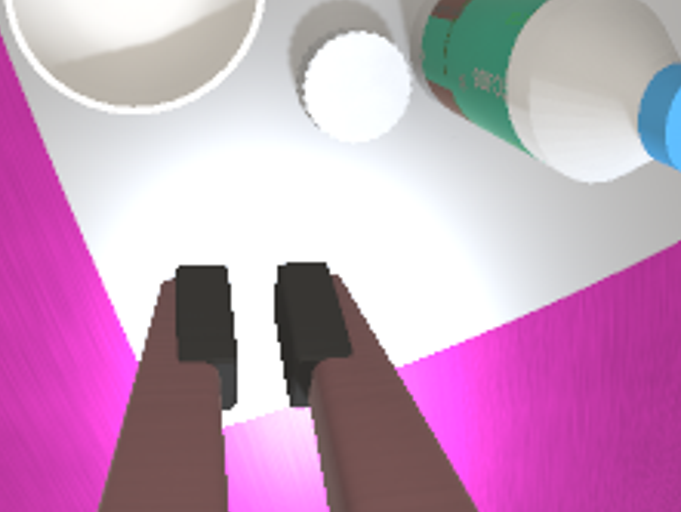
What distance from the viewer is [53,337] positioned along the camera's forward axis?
32.7cm

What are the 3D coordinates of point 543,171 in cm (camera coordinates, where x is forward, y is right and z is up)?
(36.0, 10.9, 4.2)

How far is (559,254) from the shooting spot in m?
0.385

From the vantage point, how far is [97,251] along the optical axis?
1.031 feet

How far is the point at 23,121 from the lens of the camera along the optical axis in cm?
28.1

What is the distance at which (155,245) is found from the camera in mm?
321

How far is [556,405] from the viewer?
0.434 m

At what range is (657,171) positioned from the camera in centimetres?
38.3

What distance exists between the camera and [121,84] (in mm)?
270
